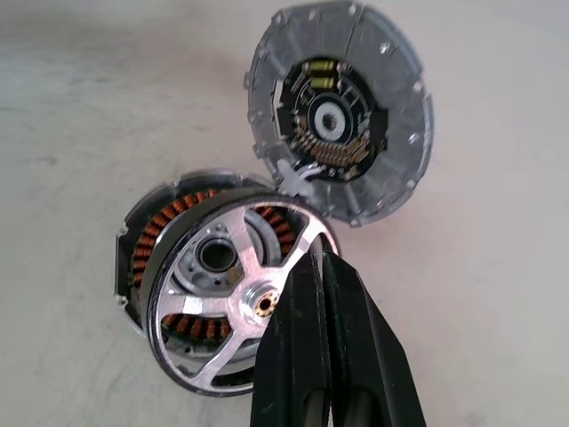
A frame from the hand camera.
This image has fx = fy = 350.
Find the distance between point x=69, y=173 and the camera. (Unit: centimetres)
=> 20.5
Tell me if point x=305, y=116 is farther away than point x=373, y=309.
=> Yes
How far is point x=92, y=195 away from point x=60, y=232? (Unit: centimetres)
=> 2.7
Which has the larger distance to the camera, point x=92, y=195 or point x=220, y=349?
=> point x=92, y=195
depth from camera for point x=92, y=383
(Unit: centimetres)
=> 14.6
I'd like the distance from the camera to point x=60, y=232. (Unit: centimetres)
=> 18.3
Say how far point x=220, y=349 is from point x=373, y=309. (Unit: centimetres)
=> 7.6
